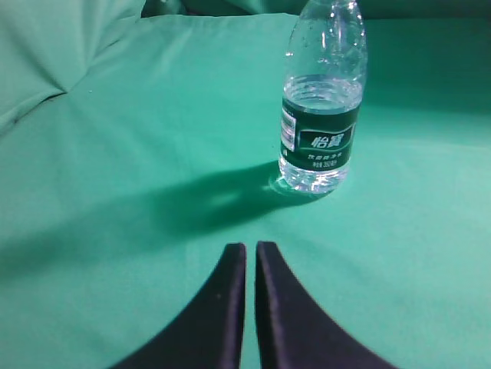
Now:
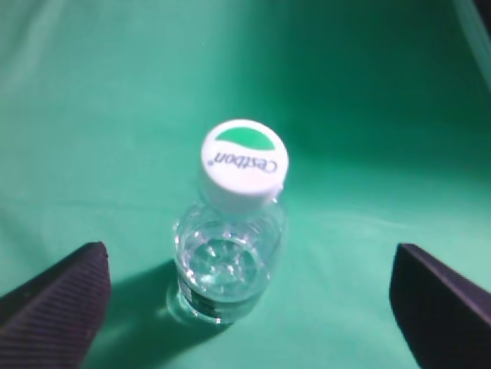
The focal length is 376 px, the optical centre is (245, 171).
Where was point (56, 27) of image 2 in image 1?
[182, 53]
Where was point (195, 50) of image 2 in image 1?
[283, 60]
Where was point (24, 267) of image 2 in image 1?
[160, 162]
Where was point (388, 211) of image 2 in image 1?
[458, 138]
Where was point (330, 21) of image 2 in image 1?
[391, 42]
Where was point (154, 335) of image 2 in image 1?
[259, 199]
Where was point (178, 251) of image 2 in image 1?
[288, 79]
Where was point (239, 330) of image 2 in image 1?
[329, 199]
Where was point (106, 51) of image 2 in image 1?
[217, 62]
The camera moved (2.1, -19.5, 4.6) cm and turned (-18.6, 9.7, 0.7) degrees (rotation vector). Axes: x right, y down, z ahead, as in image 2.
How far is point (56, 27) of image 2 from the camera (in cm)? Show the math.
Same point in image 1: (182, 53)
Lens distortion: small
Corrected for the turn = (182, 53) rotated by (18.6, -9.7, -0.7) degrees = (92, -112)
Shift in y = -112 - 27 = -139 px
Pixels from centre = -112 - 171 = -283 px
Depth = (focal length * move down - pixels from centre * move ahead) / shift = (376 * (-19.5) - (-283) * 4.6) / (-139) = (-7332 - (-1301.8)) / (-139) = -6030.2 / (-139) = 43.4 cm
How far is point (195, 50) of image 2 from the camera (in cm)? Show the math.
Same point in image 1: (283, 60)
Lens distortion: small
Corrected for the turn = (283, 60) rotated by (18.6, -9.7, -0.7) degrees = (217, -93)
Shift in y = -93 - 50 = -143 px
Pixels from centre = -93 - 171 = -264 px
Depth = (focal length * move down - pixels from centre * move ahead) / shift = (376 * (-19.5) - (-264) * 4.6) / (-143) = (-7332 - (-1214.4)) / (-143) = -6117.6 / (-143) = 42.8 cm
